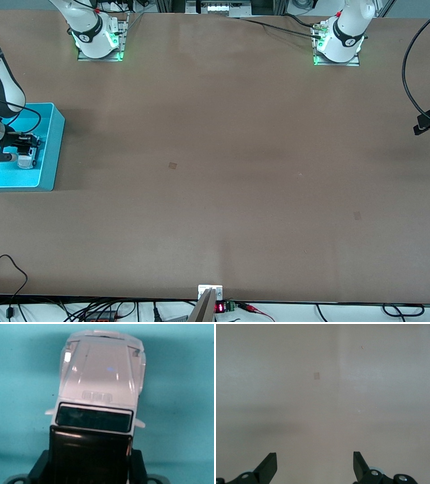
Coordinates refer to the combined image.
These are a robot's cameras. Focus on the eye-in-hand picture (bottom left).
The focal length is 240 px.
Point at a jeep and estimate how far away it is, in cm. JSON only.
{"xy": [95, 414], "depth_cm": 12.8}
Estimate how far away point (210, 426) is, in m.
0.192
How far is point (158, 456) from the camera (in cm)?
20.0
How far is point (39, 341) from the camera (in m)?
0.172
